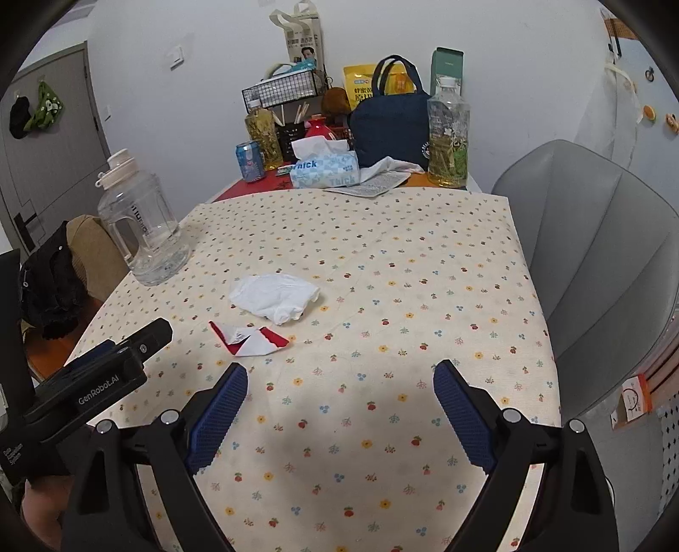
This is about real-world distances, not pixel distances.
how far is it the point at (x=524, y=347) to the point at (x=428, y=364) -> It's about 10.2 cm.
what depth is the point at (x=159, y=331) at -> 14.6 cm or so.
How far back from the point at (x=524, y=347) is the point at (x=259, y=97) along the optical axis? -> 44.2 cm, approximately.
